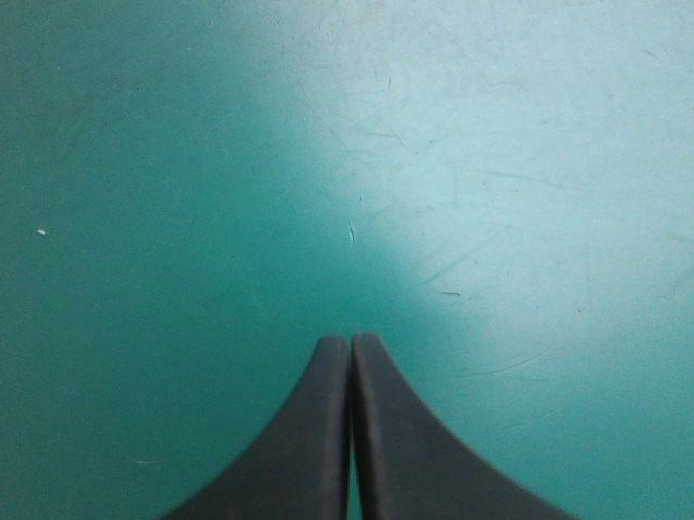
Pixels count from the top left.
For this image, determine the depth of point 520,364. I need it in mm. around 235 millimetres
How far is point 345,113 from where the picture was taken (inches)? around 9 inches
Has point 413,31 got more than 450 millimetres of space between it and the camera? nope
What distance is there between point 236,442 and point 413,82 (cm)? around 18 centimetres
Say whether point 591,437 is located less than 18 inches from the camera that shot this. yep
